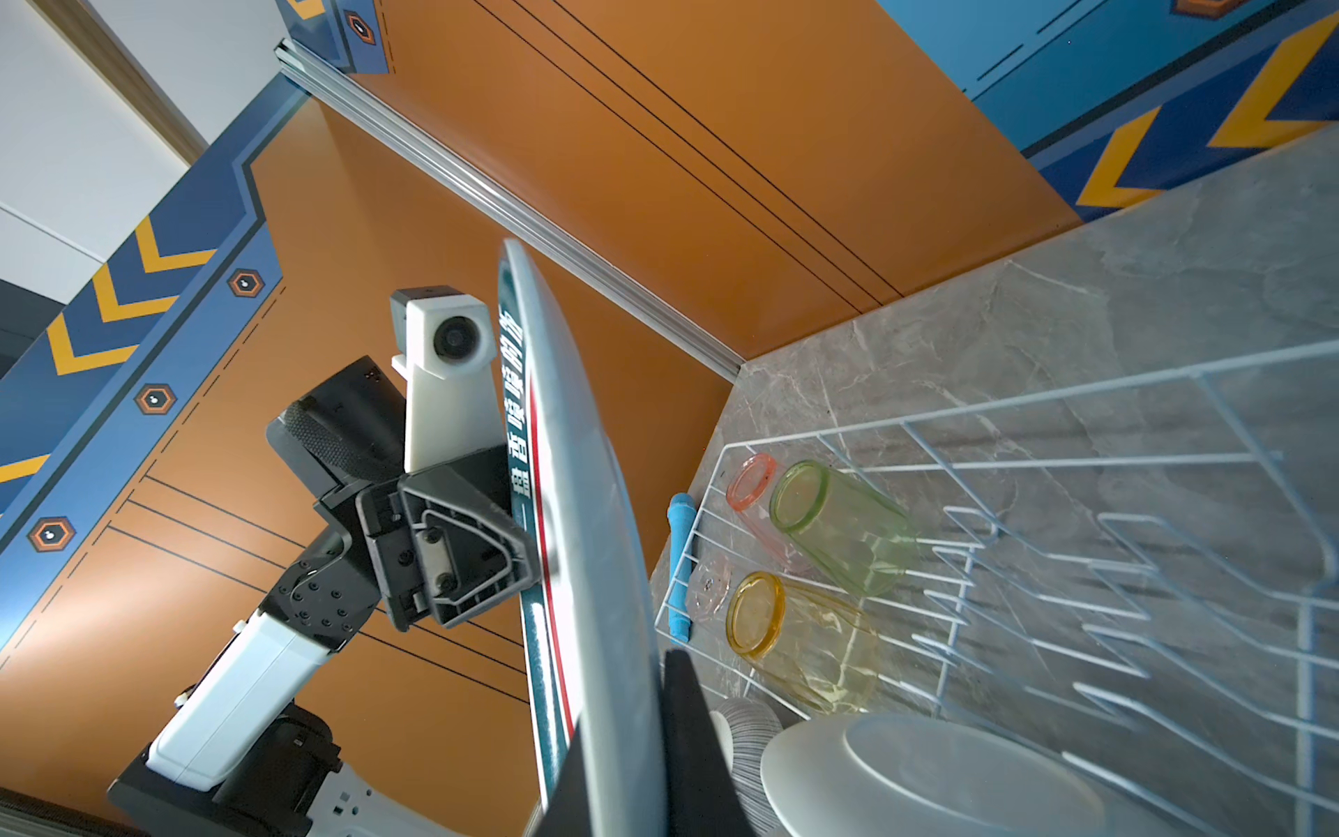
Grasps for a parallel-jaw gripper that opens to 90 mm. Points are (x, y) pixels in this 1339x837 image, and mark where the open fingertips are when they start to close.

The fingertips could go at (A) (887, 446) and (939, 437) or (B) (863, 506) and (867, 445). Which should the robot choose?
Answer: A

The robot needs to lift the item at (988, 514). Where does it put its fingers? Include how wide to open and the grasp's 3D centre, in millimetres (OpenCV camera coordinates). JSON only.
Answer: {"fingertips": [[884, 460], [946, 421]], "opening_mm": 60, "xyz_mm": [221, 30, 400]}

